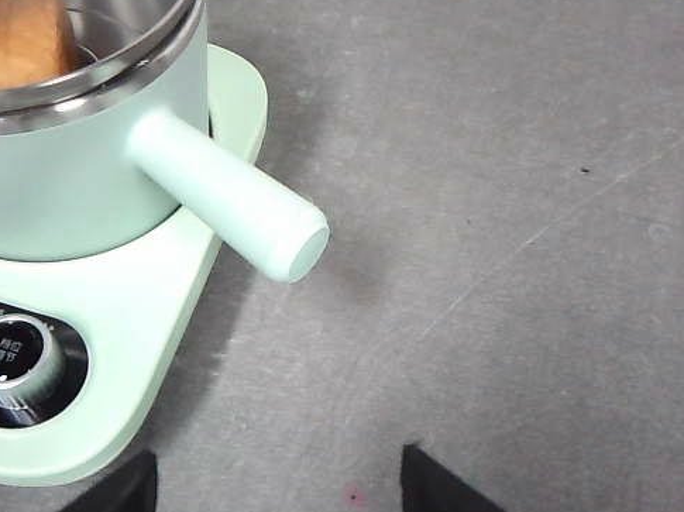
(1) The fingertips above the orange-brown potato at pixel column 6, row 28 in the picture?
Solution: no
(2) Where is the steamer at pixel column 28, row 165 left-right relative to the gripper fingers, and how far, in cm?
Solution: 9.4 left
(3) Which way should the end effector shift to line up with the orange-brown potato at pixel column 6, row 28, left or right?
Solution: left
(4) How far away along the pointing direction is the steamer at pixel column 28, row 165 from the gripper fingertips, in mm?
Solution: 139
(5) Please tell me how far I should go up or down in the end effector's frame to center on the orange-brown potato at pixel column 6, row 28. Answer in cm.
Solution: 8.6 up
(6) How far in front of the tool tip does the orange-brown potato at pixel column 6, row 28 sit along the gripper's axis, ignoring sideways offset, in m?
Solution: 0.160
